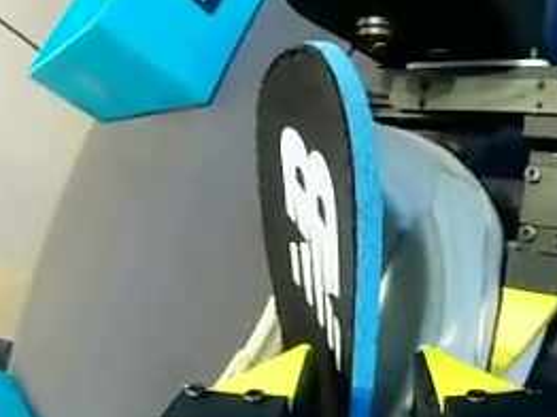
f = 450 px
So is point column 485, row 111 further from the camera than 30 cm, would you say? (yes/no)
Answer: No
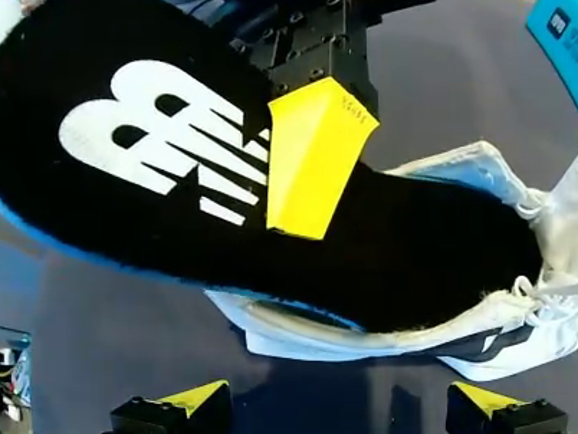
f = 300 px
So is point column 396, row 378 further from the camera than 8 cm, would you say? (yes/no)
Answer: Yes
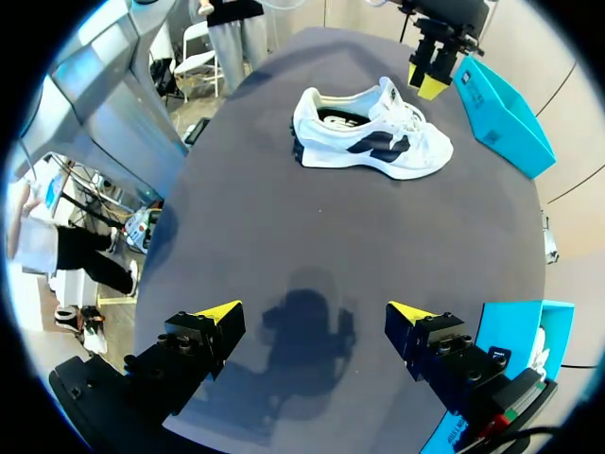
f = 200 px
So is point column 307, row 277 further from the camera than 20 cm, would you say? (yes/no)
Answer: Yes
